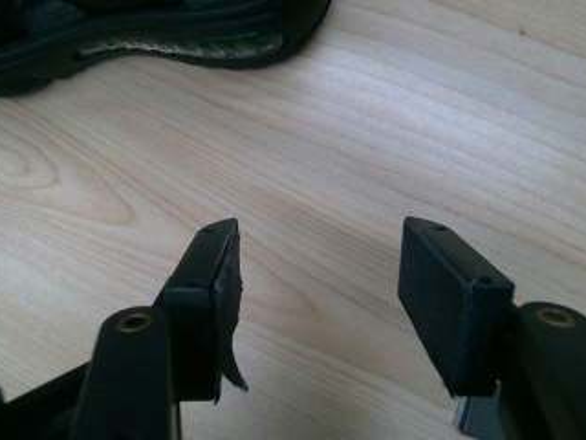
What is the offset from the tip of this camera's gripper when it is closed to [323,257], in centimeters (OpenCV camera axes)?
(0.4, 0.8, 3.8)

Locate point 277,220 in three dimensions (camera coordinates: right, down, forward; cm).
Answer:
(-0.6, 0.0, 15.3)

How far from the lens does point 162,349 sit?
0.061 meters

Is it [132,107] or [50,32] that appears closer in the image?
[50,32]

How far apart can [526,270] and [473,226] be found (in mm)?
24

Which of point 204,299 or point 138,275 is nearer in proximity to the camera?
point 204,299

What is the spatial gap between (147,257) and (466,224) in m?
0.122

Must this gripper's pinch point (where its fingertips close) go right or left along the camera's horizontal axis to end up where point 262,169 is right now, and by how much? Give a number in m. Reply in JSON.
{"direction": "left", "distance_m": 0.019}

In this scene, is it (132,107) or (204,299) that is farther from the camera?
(132,107)

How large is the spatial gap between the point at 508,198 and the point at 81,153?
168 millimetres

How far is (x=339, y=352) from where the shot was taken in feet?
0.481

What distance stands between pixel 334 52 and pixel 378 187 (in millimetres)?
57

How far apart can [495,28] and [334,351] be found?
0.455 feet

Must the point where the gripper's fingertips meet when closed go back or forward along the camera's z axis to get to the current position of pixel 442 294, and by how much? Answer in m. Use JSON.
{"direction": "back", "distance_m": 0.034}

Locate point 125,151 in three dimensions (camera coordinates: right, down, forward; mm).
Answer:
(-68, -28, 160)

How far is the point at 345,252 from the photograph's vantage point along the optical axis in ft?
0.493

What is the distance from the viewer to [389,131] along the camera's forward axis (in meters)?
0.154

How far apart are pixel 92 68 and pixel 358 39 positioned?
110mm

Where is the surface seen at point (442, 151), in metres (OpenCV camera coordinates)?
(0.057, -0.026, 0.152)

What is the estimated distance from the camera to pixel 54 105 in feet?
0.538

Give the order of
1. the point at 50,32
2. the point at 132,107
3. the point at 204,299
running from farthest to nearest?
the point at 132,107, the point at 50,32, the point at 204,299

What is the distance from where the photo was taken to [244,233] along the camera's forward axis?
0.153 m

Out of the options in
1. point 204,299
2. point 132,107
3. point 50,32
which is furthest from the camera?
point 132,107

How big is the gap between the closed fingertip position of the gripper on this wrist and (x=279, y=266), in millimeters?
42

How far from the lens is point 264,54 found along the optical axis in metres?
0.148

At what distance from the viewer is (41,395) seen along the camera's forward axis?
0.062 m

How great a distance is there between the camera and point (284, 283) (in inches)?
5.92
